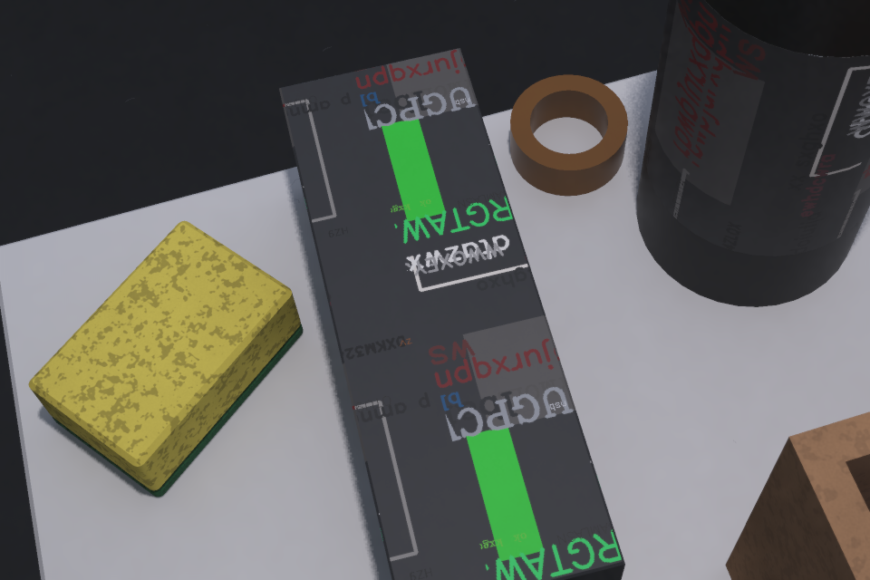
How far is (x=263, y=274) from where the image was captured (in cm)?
49.6

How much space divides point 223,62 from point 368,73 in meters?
0.968

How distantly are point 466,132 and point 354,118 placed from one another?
4.2 centimetres

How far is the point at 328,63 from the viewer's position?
1418 mm

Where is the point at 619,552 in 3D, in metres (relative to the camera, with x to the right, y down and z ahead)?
(0.056, 0.080, 0.402)

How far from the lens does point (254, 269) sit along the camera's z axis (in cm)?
49.7

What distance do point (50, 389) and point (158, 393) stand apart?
4.0cm

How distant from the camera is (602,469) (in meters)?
0.489

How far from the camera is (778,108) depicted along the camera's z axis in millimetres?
408

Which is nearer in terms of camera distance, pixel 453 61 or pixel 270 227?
pixel 453 61

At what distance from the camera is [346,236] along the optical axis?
0.460 metres

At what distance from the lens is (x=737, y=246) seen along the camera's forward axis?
481 mm

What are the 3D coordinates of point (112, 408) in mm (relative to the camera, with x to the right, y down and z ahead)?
(-115, 42, 472)

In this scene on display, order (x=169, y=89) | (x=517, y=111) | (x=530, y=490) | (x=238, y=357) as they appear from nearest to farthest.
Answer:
(x=530, y=490) → (x=238, y=357) → (x=517, y=111) → (x=169, y=89)

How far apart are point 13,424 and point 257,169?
0.350m

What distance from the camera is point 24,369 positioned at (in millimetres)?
520

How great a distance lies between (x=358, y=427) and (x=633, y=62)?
3.416 ft

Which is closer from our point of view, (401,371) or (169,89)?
(401,371)

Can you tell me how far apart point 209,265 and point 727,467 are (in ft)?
0.681

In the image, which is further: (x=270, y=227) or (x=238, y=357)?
(x=270, y=227)

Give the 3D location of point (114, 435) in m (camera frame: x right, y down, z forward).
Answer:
(-0.113, 0.052, 0.467)

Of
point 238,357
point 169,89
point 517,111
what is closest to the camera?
point 238,357

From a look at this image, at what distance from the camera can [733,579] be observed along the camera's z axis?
18.28 inches
